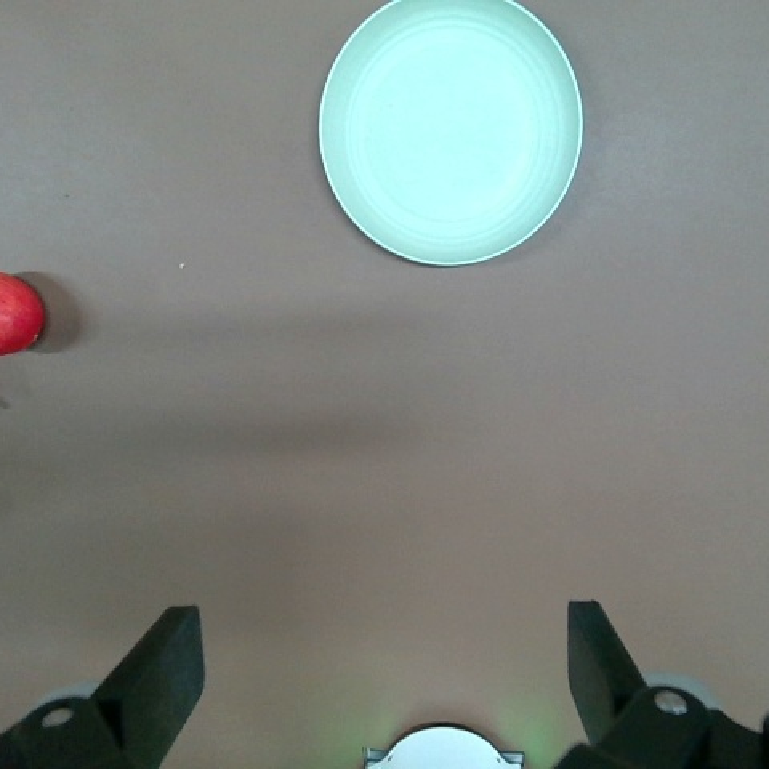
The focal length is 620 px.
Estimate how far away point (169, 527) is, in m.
0.652
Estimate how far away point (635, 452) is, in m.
0.618
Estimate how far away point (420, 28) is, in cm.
52.1
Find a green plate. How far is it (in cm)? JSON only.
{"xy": [450, 130], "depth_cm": 54.5}
